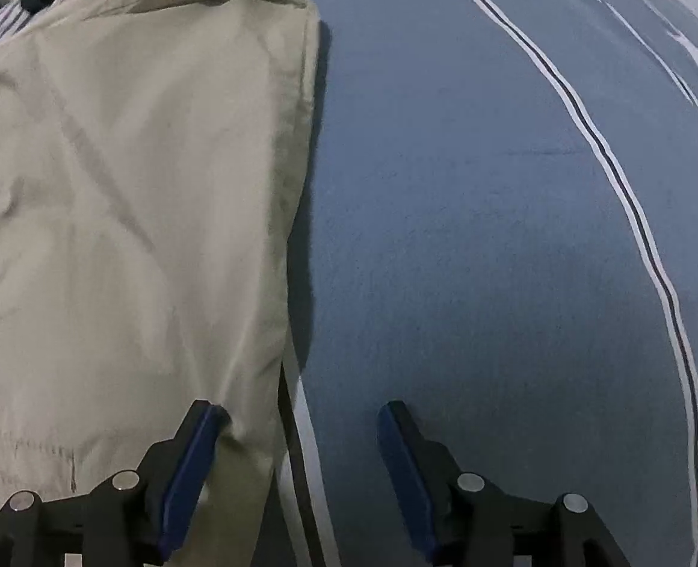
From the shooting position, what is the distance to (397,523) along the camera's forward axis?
0.339 feet

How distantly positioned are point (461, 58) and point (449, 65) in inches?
0.54

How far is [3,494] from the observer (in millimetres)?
82

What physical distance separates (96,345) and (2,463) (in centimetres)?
7.3

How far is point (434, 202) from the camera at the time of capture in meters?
0.144

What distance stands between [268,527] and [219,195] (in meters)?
0.121

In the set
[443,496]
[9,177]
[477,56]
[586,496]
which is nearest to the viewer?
[443,496]

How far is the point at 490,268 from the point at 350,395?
0.070 metres

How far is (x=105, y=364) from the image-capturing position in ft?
0.357

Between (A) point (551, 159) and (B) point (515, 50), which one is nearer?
(A) point (551, 159)

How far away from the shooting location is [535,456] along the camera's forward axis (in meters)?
0.109

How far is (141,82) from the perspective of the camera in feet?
0.513

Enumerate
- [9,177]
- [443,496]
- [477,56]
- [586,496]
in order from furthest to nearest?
[477,56]
[9,177]
[586,496]
[443,496]

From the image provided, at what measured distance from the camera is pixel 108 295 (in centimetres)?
11.9

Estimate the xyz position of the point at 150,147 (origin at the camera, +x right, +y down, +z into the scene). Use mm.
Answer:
(-87, -63, 142)

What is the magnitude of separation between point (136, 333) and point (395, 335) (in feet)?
0.299

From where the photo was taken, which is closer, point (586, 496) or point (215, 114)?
point (586, 496)

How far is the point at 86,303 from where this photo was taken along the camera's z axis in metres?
0.117

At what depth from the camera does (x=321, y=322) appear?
128 mm

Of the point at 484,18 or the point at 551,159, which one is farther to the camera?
the point at 484,18

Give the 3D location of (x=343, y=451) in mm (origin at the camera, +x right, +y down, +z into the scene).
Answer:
(-1, 54, 112)

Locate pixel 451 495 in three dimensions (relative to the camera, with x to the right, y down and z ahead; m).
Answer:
(0.024, 0.046, 0.070)

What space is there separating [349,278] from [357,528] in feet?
0.286
